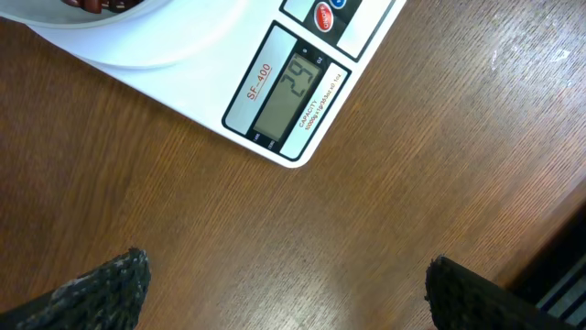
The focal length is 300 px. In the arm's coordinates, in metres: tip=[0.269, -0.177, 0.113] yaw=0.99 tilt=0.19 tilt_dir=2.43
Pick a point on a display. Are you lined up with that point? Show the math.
Display: at (298, 81)
Spot straight below the gripper: (288, 167)
Error right in the image ≈ 0.007 m
Error up in the image ≈ 0.059 m
Image right, in the arm's axes = (cos(yaw), sin(yaw)) = (cos(0.99), sin(0.99)) = (0.549, 0.836)
Image up, in the arm's axes = (-sin(yaw), cos(yaw)) = (-0.836, 0.549)
Move = error right × image right + error up × image up = 0.007 × (0.549, 0.836) + 0.059 × (-0.836, 0.549) = (-0.045, 0.038) m
Goal = tip + move = (0.269, -0.177) + (-0.045, 0.038) = (0.224, -0.139) m
Distance to move = √((-0.045)² + 0.038²) = 0.059 m
Lined up (within 0.02 m)? 0.059 ≥ 0.02, so no
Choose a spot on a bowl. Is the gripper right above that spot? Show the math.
Bowl: at (51, 14)
Spot straight below the gripper: (288, 167)
Error right in the image ≈ -0.095 m
Error up in the image ≈ 0.084 m
Image right, in the arm's axes = (cos(yaw), sin(yaw)) = (cos(0.99), sin(0.99)) = (0.549, 0.836)
Image up, in the arm's axes = (-sin(yaw), cos(yaw)) = (-0.836, 0.549)
Move = error right × image right + error up × image up = -0.095 × (0.549, 0.836) + 0.084 × (-0.836, 0.549) = (-0.122, -0.033) m
Goal = tip + move = (0.269, -0.177) + (-0.122, -0.033) = (0.147, -0.210) m
Distance to move = √((-0.122)² + (-0.033)²) = 0.126 m
Lined up (within 0.02 m)? 0.126 ≥ 0.02, so no
